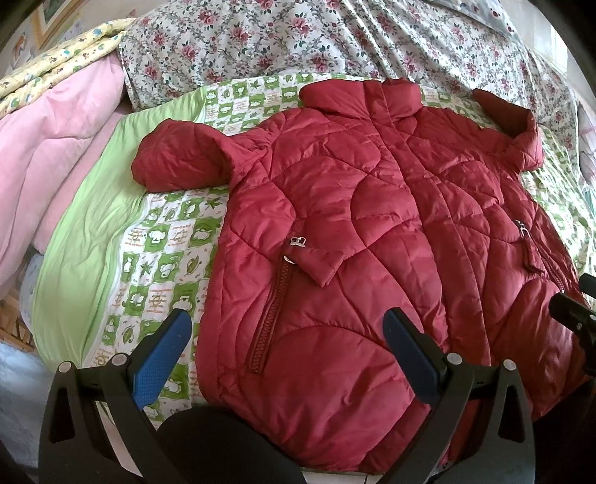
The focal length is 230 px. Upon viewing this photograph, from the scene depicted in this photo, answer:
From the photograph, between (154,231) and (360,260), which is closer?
(360,260)

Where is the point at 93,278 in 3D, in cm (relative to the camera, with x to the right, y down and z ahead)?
(-31.2, 5.6, 26.8)

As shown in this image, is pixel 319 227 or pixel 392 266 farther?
pixel 319 227

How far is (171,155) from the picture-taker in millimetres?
295

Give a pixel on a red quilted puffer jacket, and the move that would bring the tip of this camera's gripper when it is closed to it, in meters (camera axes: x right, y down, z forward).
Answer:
(365, 231), offset (0.078, -0.047, 0.089)

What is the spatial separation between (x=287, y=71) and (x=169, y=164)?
36.3 centimetres

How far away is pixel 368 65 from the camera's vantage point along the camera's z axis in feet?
1.296

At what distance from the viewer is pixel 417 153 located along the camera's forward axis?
0.966 ft

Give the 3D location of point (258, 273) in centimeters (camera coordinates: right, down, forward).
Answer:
(-2.7, 2.8, 21.3)

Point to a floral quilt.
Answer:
(316, 38)

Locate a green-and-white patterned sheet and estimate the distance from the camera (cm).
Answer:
(164,254), 27.5 cm

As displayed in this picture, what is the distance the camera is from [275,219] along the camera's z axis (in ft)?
0.800

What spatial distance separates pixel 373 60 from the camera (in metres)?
0.386

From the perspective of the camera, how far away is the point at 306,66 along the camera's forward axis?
0.422m

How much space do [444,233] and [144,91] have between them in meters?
0.770

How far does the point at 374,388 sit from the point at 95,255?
43.5 centimetres

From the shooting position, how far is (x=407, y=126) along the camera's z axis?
0.345 metres

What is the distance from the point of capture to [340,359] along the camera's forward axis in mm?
157

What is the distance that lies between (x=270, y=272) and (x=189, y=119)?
1.623 feet

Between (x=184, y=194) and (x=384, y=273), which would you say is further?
(x=184, y=194)

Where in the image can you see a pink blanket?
(55, 149)
